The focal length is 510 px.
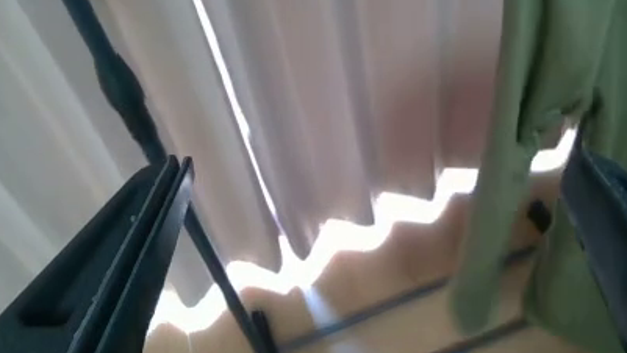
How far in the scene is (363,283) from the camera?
119.3cm

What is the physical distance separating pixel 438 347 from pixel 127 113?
85.3cm

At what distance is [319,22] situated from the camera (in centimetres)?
79.5

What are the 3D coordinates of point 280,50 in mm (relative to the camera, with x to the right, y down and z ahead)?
(-52, -199, 813)

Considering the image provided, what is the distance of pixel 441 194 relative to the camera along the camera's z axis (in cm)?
125.3

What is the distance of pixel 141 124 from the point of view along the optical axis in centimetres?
47.8

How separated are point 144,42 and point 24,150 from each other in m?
0.247

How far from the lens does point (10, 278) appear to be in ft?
3.074

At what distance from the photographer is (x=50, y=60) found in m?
0.680

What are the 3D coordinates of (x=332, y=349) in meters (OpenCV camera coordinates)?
(0.041, 0.378, 1.098)

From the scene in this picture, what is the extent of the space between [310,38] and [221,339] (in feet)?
2.338

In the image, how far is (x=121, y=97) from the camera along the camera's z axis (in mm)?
453

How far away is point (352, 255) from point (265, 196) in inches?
13.21

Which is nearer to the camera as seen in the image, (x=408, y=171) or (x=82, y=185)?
(x=82, y=185)

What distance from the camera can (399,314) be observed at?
112.7 cm

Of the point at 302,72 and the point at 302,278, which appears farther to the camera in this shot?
the point at 302,278

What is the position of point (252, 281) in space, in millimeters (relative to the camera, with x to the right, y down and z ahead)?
(-143, 248, 1198)

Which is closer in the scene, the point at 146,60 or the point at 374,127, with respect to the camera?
the point at 146,60

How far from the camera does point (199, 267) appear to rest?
1.074m

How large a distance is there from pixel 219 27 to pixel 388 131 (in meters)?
0.421

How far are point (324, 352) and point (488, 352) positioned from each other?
351 millimetres
